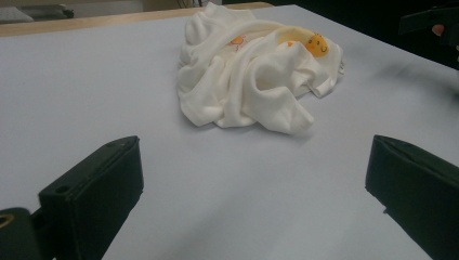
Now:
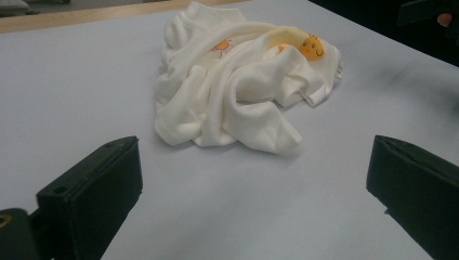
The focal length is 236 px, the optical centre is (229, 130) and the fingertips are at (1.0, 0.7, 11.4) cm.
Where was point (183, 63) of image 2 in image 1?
[206, 53]
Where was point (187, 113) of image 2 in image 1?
[211, 97]
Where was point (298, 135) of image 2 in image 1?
[310, 117]
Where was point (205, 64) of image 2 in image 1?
[223, 56]
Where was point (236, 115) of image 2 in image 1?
[257, 96]
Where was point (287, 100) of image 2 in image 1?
[296, 90]
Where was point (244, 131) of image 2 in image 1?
[262, 112]
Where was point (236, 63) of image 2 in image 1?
[253, 53]
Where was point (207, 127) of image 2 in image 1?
[229, 109]
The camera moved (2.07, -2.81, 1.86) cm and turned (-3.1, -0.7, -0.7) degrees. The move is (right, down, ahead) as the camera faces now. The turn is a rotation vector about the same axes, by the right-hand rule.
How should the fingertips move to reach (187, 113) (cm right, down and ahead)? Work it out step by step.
Same point in image 1: (211, 97)
Lens distortion: small
Without the rotation = (211, 97) rotated by (3.1, 0.7, 0.7) degrees = (214, 84)
Disparity in y = 84 - 113 = -29 px
Pixels from centre = 84 - 130 = -46 px
Depth = (focal length * move down - pixels from centre * move ahead) / disparity = (236 * (-2.81) - (-46) * 1.86) / (-29) = (-663.16 - (-85.56)) / (-29) = -577.6 / (-29) = 19.9 cm
Right of the camera = (x - centre x) * depth / focal length = (187 - 229) * 19.9 / 236 = -3.5 cm
Down from the camera = (y - centre y) * depth / focal length = (113 - 130) * 19.9 / 236 = -1.4 cm
Offset = (right, down, depth) - fingertips = (-3.5, -1.4, 19.9) - (1.0, 0.7, 11.4) = (-4.5, -2.1, 8.5) cm
Between the fingers? no
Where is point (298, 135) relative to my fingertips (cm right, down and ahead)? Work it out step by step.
Same point in image 1: (310, 117)
Lens distortion: small
Without the rotation = (310, 117) rotated by (3.1, 0.7, 0.7) degrees = (314, 105)
Disparity in y = 105 - 135 = -30 px
Pixels from centre = 105 - 130 = -25 px
Depth = (focal length * move down - pixels from centre * move ahead) / disparity = (236 * (-2.81) - (-25) * 1.86) / (-30) = (-663.16 - (-46.5)) / (-30) = -616.66 / (-30) = 20.6 cm
Right of the camera = (x - centre x) * depth / focal length = (298 - 229) * 20.6 / 236 = 6.0 cm
Down from the camera = (y - centre y) * depth / focal length = (135 - 130) * 20.6 / 236 = 0.4 cm
Offset = (right, down, depth) - fingertips = (6.0, 0.4, 20.6) - (1.0, 0.7, 11.4) = (5.0, -0.3, 9.2) cm
Between the fingers? no
